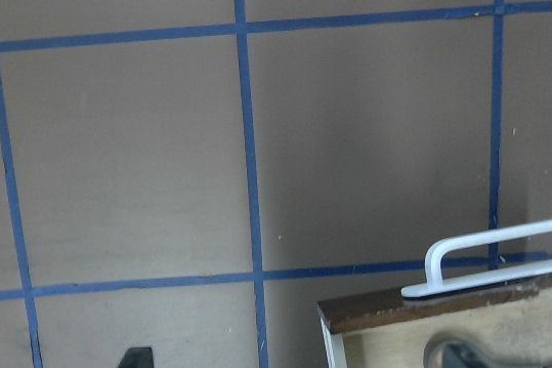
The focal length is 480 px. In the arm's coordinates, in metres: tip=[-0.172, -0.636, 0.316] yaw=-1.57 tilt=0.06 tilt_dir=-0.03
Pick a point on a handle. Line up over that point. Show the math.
Handle: pixel (435, 285)
Where the gripper would land: (281, 225)
Offset right in the picture ≈ 0.107 m
Offset up in the picture ≈ -0.026 m
Picture right, in the arm's axes = (cos(yaw), sin(yaw)) = (cos(-1.57), sin(-1.57)) = (0.001, -1.000)
Picture up, in the arm's axes = (-sin(yaw), cos(yaw)) = (1.000, 0.001)
Move = offset right × picture right + offset up × picture up = 0.107 × (0.001, -1.000) + (-0.026) × (1.000, 0.001) = (-0.026, -0.107) m
New position = tip + move = (-0.172, -0.636) + (-0.026, -0.107) = (-0.198, -0.743) m
Distance to move = √((-0.026)² + (-0.107)²) = 0.110 m
Lined up before the move (within 0.02 m)? 0.110 ≥ 0.02, so no
